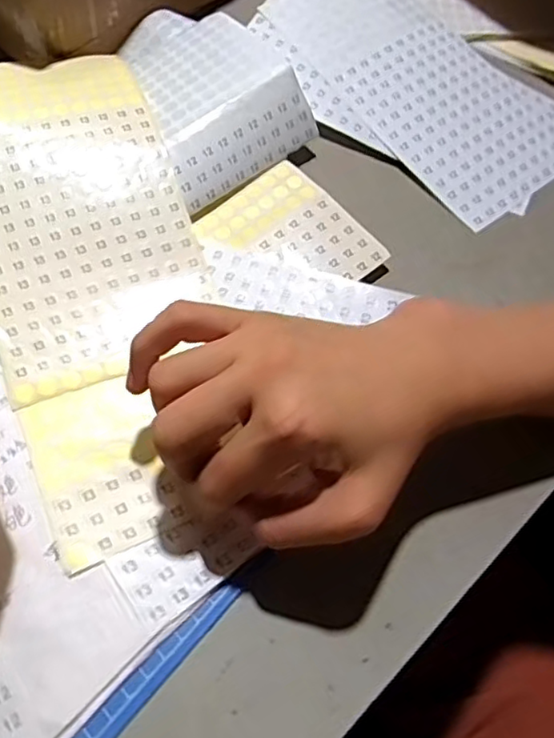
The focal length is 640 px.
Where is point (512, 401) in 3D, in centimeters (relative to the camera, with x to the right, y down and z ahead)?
(10.2, 1.2, 29.6)

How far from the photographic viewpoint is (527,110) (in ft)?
1.499

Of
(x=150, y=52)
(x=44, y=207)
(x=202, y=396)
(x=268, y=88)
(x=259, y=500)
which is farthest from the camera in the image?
(x=150, y=52)

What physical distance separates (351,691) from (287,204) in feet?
0.844

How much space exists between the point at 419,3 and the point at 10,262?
0.371 m

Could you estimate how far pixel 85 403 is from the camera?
0.324 metres

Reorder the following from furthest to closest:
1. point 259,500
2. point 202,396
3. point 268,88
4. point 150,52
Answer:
point 150,52
point 268,88
point 259,500
point 202,396

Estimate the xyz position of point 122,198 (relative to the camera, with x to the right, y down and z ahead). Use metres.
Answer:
(-0.092, -0.101, 0.359)

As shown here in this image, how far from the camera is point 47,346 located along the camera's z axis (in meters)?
0.332

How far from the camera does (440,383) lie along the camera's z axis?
0.281 m

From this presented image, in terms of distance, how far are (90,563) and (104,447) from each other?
5.3 centimetres

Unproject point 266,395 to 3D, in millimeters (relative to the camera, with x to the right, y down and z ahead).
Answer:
(-5, 9, 243)

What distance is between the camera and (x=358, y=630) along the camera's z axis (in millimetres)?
307

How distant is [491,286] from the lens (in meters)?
0.396

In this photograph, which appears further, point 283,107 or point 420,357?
point 283,107

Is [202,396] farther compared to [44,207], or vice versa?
[44,207]

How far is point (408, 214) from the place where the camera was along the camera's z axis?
40.9 cm

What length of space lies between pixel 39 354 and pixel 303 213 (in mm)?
179

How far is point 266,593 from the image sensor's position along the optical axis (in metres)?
0.305

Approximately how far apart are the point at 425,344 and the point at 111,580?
0.173 m

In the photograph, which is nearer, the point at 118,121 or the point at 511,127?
the point at 118,121

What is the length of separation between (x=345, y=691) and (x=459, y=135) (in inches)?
13.31

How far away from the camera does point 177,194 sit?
368 mm
